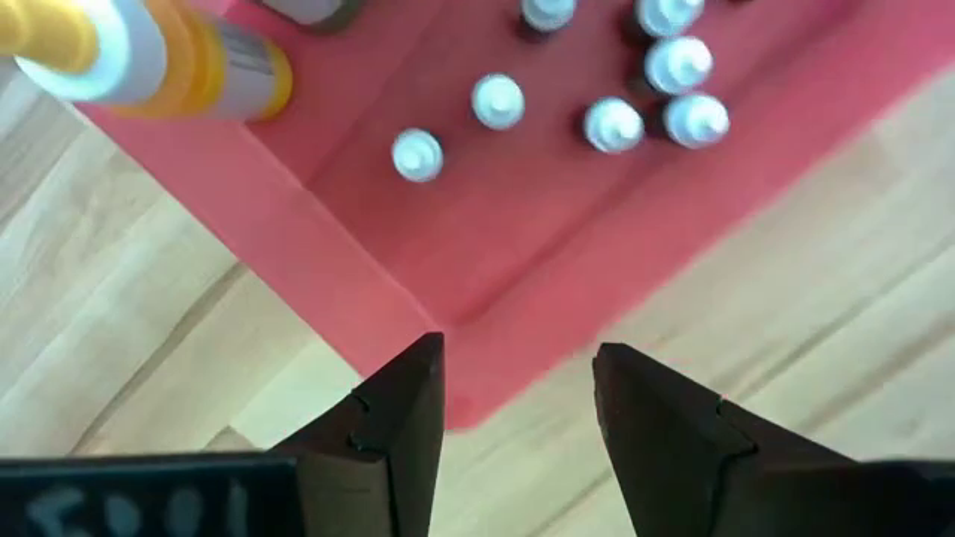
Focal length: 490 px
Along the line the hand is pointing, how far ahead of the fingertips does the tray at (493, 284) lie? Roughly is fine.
0.12 metres

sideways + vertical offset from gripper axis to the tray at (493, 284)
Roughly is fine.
left by 0.01 metres, then down by 0.03 metres

